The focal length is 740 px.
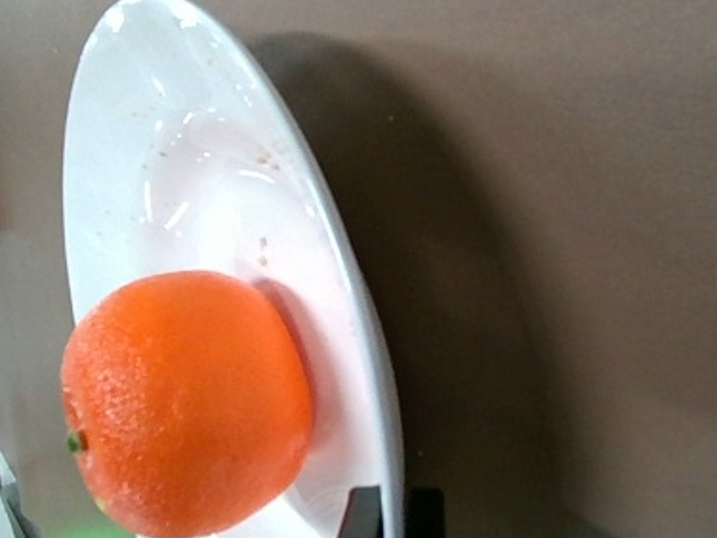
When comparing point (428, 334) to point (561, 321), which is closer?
point (561, 321)

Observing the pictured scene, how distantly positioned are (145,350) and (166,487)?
35mm

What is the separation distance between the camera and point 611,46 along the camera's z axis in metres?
0.120

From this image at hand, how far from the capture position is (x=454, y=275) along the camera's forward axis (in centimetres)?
16.4

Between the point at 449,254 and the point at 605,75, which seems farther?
the point at 449,254

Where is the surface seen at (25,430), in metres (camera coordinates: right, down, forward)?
(-0.260, 0.127, 0.618)

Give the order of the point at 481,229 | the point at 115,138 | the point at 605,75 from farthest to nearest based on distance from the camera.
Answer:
1. the point at 115,138
2. the point at 481,229
3. the point at 605,75

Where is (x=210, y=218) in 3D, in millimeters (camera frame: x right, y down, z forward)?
(-47, -16, 247)

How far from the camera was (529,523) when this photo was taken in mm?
158

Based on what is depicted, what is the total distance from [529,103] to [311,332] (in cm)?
10.2

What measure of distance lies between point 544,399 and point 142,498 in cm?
10.7

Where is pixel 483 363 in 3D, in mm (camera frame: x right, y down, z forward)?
(28, 21, 161)

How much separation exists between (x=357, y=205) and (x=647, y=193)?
3.35 inches

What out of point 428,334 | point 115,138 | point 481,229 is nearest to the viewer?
point 481,229

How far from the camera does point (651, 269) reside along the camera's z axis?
0.121 m

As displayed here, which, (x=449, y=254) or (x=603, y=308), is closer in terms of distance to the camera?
(x=603, y=308)

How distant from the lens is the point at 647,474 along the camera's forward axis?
0.130 metres

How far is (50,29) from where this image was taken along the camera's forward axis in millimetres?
369

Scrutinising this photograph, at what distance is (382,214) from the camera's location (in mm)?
181

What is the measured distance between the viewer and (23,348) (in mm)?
559

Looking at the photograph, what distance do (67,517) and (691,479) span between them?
1.740 ft

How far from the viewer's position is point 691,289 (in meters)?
0.116

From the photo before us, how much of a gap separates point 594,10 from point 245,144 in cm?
12.2
